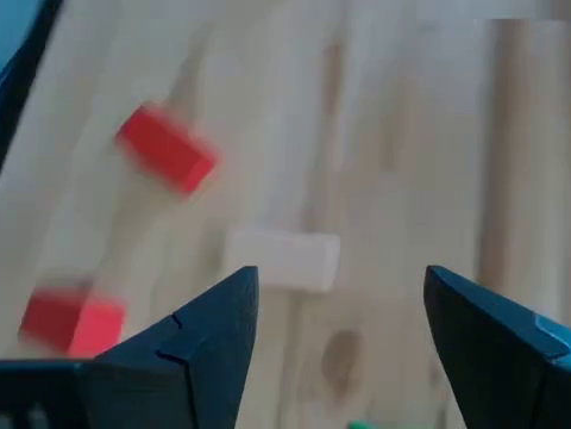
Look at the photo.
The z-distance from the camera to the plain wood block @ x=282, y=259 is 8.3 inches.
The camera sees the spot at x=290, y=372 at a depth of 8.2 inches.
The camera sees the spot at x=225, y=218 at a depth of 9.4 inches.
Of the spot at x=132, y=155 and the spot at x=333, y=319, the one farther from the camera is the spot at x=132, y=155.
